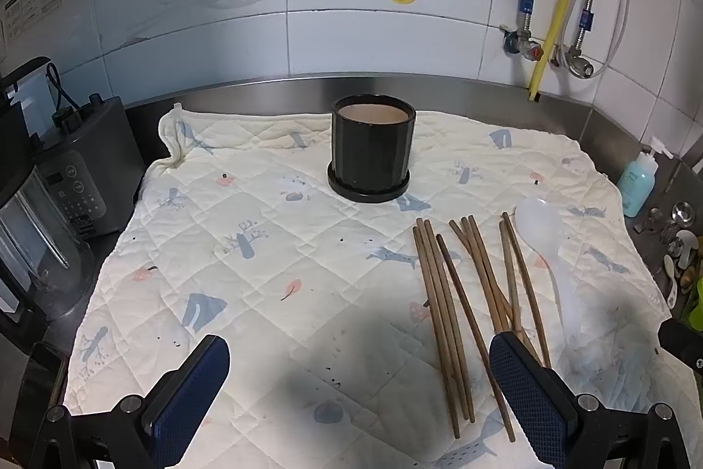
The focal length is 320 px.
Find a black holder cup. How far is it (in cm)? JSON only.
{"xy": [372, 128], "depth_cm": 33.4}
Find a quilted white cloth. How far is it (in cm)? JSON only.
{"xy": [327, 420], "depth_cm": 22.4}
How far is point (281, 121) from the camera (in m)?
0.474
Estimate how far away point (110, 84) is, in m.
0.375
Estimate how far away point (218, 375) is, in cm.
9.5
